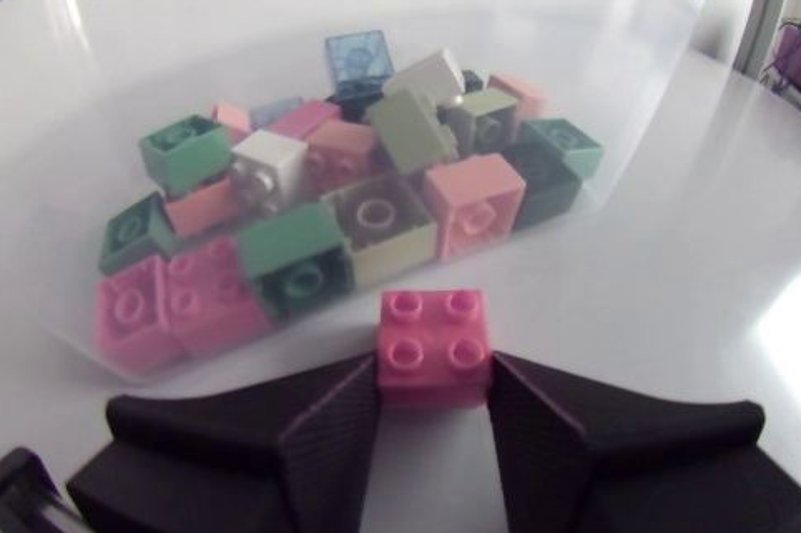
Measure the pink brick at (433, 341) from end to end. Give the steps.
True size ≈ 3.4 cm
Opposite edges: (433, 291), (433, 407)
Size in pixels = 407 − 291 = 116 px
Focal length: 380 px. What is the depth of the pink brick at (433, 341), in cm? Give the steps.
Depth = focal length × true size / size in pixels = 380 × 3.4 / 116 = 11.1 cm
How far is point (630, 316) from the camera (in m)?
0.133
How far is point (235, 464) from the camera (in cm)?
3.8
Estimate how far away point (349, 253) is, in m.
0.116
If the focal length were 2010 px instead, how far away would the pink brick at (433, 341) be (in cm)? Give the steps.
Depth = focal length × true size / size in pixels = 2010 × 3.4 / 116 = 58.9 cm
